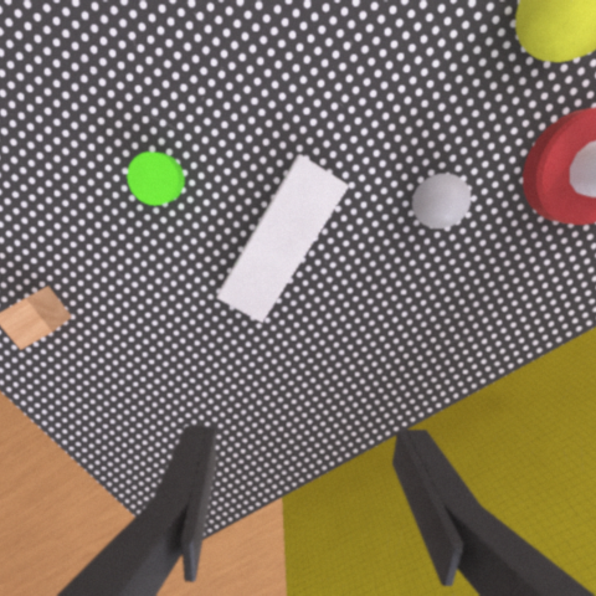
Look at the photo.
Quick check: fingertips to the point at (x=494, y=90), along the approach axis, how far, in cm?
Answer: The point at (x=494, y=90) lies ahead of the gripper tips, along the gripper axis, by 26.4cm.
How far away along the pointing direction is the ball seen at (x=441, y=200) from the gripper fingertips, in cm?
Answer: To be level with the ball seen at (x=441, y=200), the gripper must still advance 22.1cm.
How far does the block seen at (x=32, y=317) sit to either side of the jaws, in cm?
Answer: Compared with the fingertips, the block seen at (x=32, y=317) sits off to the side by 21.0cm to the left.
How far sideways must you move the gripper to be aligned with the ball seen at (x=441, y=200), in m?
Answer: With respect to the gripper tips, the lateral displacement of the ball seen at (x=441, y=200) is 0.122m to the right.
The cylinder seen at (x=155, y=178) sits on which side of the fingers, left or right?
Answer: To center on the cylinder seen at (x=155, y=178), the arm must translate left.
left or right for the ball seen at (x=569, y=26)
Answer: With respect to the fingers, the ball seen at (x=569, y=26) is located on the right.
